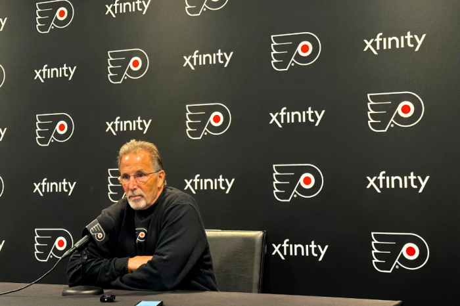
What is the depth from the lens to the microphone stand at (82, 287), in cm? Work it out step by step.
Edges: (85, 248), (85, 295)
Actual size across the view ≈ 19.0 cm
Size in pixels = 295 - 248 = 47 px
Focal length ≈ 510 px
Depth = focal length * actual size / size in pixels = 510 * 19.0 / 47 = 206.2 cm
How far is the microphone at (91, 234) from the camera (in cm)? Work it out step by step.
Edges: (61, 258), (101, 226)
Actual size across the view ≈ 21.8 cm
Size in pixels = sqrt((101 - 61)^2 + (258 - 226)^2) = 51 px
Depth = focal length * actual size / size in pixels = 510 * 21.8 / 51 = 218.0 cm
